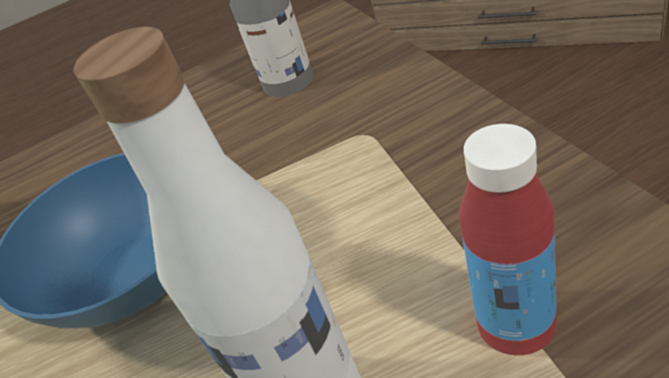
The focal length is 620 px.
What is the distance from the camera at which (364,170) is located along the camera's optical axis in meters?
0.482

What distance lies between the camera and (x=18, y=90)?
260.7 centimetres

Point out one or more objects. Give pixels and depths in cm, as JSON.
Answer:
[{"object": "bottle", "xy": [509, 241], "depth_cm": 27.7}, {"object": "bowl", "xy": [82, 250], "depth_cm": 48.1}]

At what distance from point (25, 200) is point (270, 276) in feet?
1.385

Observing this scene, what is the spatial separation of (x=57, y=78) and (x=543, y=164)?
256.2cm

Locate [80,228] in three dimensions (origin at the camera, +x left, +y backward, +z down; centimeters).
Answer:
(19.9, -48.7, 3.1)

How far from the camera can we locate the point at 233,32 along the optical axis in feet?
8.195

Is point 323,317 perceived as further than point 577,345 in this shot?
No

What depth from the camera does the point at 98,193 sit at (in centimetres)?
49.4

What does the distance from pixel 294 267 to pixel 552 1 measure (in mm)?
1749

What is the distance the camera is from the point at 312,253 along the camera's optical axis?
17.04 inches

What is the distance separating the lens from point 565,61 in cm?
181.5

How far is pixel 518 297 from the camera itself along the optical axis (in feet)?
0.996

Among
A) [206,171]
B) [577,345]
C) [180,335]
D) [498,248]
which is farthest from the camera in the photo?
[180,335]

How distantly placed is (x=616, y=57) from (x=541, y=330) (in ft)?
5.452

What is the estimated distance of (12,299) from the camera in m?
0.414

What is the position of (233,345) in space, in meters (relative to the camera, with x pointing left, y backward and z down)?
(0.042, -0.257, 0.065)

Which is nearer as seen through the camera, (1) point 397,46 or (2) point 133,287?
(2) point 133,287
